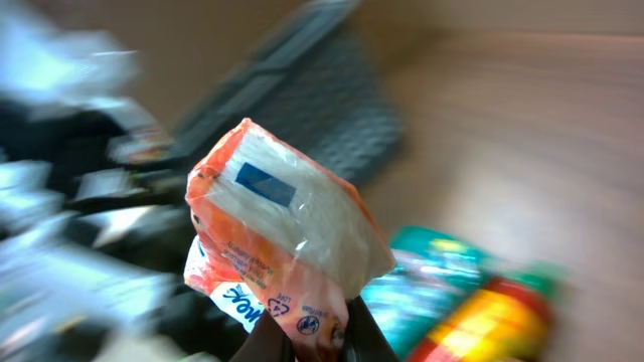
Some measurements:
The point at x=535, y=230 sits 36.4 centimeters from the camera.
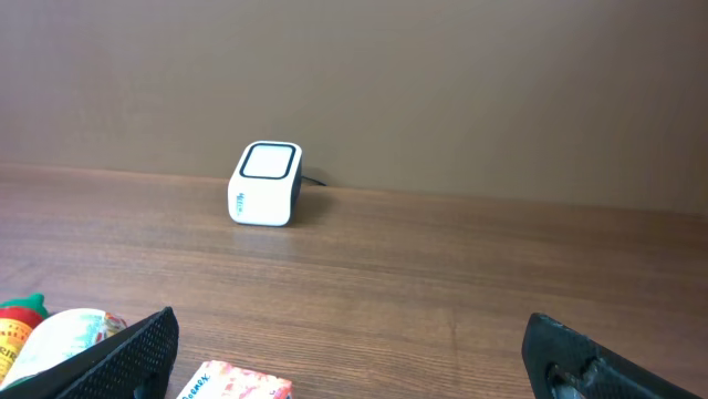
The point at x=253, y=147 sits 55.4 centimeters from the camera.
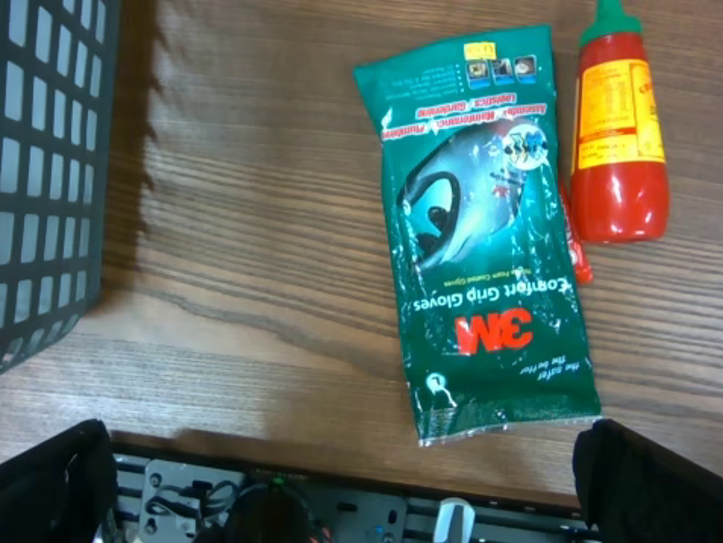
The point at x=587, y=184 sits 34.0 centimeters from the camera.
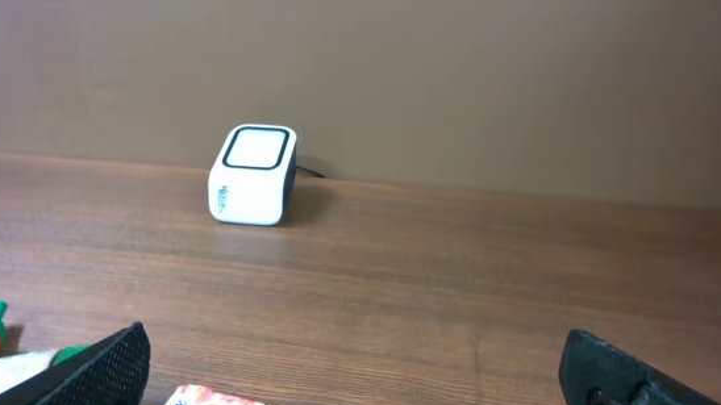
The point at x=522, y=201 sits 60.2 centimeters from the camera.
